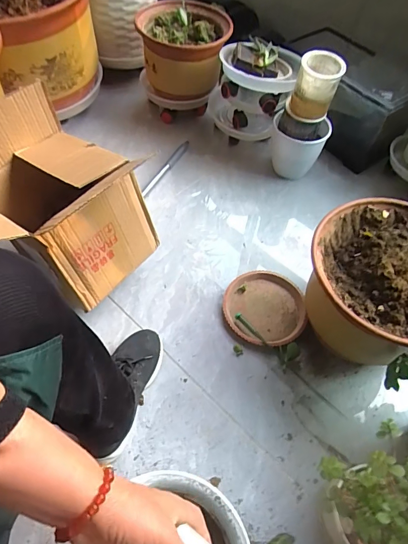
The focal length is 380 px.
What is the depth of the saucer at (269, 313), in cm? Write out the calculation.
Edges: (221, 308), (305, 308)
True span ≈ 19.1 cm
Apparent span = 305 − 221 = 84 px
Depth = focal length × true span / apparent span = 380 × 19.1 / 84 = 86.4 cm
